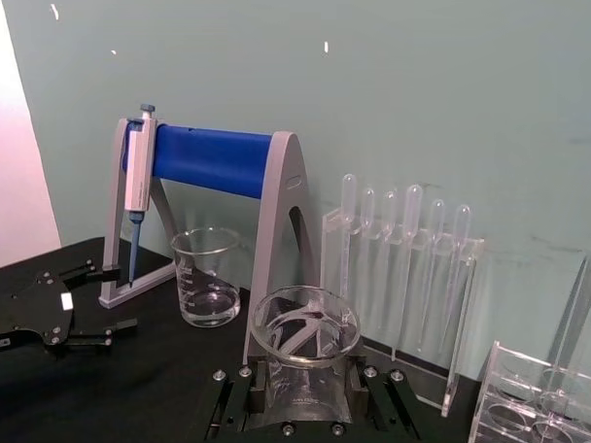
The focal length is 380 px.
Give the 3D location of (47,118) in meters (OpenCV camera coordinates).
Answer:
(-0.568, -0.237, 0.856)

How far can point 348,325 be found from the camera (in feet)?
0.51

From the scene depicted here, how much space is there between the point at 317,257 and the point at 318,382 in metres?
0.35

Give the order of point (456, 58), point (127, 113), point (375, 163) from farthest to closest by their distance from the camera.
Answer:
point (127, 113), point (375, 163), point (456, 58)

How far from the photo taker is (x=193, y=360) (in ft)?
1.51

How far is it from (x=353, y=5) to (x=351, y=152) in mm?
152

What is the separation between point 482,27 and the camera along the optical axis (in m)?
0.34

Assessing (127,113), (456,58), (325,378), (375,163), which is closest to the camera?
(325,378)

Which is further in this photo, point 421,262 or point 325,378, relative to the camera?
point 421,262

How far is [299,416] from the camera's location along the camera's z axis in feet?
0.46

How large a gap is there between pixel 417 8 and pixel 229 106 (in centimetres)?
27.1

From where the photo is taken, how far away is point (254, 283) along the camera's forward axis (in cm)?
41.0

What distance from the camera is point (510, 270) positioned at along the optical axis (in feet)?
1.26

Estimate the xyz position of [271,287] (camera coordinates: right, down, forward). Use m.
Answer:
(-0.026, 0.071, 0.414)

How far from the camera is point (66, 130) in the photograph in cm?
82.4

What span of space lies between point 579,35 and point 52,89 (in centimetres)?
90.6

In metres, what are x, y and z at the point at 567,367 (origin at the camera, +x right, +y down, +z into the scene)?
(0.266, 0.143, 0.377)

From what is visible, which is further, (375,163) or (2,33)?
(2,33)

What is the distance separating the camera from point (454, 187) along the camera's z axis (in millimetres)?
391

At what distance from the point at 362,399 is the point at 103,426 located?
34.4 centimetres

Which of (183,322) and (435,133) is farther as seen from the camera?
(183,322)

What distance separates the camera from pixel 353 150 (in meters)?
0.44

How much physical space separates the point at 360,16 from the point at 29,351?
0.55 m
